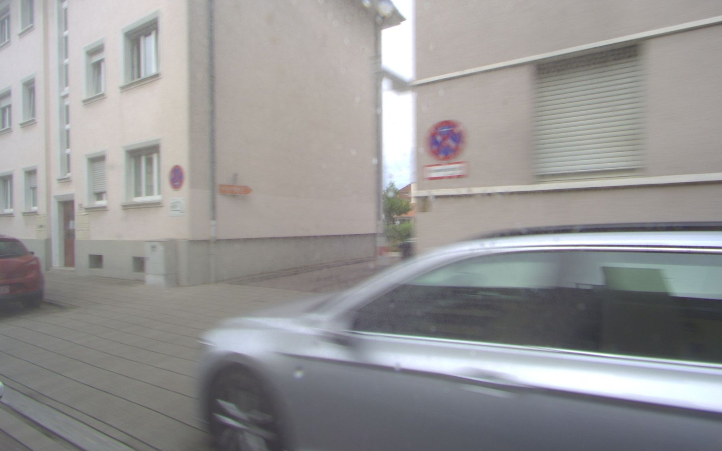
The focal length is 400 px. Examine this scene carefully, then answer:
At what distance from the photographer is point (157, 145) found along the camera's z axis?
33.9 feet

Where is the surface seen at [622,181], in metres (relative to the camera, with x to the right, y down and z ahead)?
(3.06, -0.49, 4.72)

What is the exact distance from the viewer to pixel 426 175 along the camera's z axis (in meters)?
5.99

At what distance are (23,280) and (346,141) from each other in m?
10.5

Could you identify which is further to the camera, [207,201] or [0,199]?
[0,199]

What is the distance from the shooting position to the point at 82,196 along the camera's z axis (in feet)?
40.1

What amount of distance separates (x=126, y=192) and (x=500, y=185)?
32.8ft

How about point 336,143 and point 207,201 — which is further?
point 336,143

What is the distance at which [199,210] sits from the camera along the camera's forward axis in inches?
379

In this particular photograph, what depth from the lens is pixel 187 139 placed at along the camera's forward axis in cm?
948

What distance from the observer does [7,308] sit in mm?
7493

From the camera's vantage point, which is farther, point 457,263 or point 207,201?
point 207,201

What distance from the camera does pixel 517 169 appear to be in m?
5.33

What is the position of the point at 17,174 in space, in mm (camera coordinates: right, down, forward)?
(-12811, -1823, 14880)

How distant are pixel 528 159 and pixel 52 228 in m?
15.2

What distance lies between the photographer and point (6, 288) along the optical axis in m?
6.85

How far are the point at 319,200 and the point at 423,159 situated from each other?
7991mm

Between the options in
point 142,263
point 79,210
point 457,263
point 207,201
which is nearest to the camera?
point 457,263

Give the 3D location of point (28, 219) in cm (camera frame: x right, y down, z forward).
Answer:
(-1186, -21, 1424)

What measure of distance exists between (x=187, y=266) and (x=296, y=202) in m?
4.14

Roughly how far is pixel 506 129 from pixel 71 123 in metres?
13.6

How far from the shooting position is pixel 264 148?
1146 cm

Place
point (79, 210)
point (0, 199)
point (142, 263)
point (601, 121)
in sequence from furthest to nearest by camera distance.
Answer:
point (0, 199) → point (79, 210) → point (142, 263) → point (601, 121)
